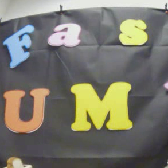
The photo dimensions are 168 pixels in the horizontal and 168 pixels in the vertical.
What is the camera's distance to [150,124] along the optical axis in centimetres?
94.0

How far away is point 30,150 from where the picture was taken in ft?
3.224

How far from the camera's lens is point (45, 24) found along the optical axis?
1.266 metres

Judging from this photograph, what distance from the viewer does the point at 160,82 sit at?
1016 millimetres

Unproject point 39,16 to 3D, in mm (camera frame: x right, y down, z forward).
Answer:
(-370, -611, 1307)

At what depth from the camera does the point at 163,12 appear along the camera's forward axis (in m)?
1.193

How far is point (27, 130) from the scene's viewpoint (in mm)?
1022

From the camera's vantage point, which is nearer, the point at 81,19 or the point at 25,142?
the point at 25,142

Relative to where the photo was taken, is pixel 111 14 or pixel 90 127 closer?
pixel 90 127

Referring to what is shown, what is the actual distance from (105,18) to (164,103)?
77.0cm

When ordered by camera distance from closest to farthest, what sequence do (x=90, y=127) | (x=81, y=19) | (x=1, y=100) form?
(x=90, y=127)
(x=1, y=100)
(x=81, y=19)

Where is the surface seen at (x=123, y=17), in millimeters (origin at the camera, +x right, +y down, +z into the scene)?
(237, -549, 1205)

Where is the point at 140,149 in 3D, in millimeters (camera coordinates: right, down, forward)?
(297, 397, 892)

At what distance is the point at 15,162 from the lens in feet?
2.349

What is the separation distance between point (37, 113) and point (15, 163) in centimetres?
39.0

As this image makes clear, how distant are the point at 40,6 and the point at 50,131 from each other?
114.7cm

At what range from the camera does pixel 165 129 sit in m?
0.911

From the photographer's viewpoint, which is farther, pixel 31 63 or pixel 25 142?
pixel 31 63

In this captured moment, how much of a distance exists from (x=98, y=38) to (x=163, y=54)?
1.397 feet

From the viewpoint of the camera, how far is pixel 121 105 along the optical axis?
100.5 cm

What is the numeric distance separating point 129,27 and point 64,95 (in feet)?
2.152

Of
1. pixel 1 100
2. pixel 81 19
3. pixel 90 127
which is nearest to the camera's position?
pixel 90 127

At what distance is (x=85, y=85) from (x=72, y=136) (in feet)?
1.110
